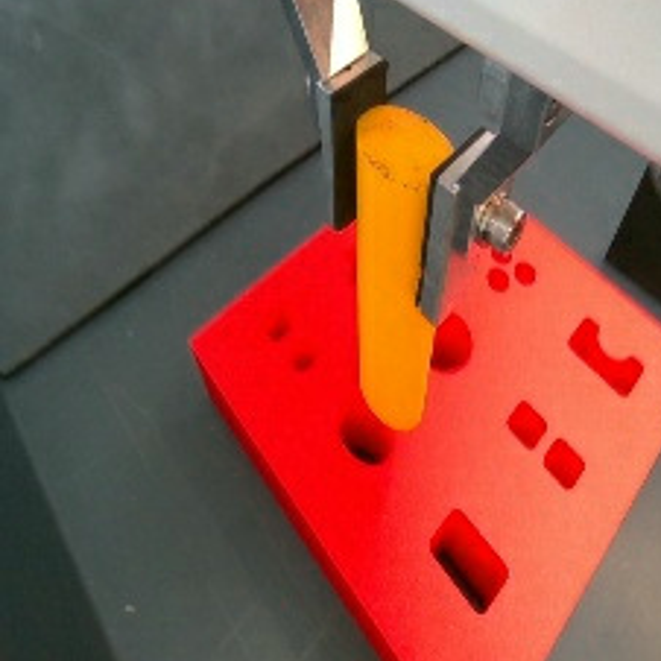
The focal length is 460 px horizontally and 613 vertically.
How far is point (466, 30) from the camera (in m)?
0.076
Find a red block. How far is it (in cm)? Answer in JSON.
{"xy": [463, 542], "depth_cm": 24.8}
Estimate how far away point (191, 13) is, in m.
0.369
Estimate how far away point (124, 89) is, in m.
0.347
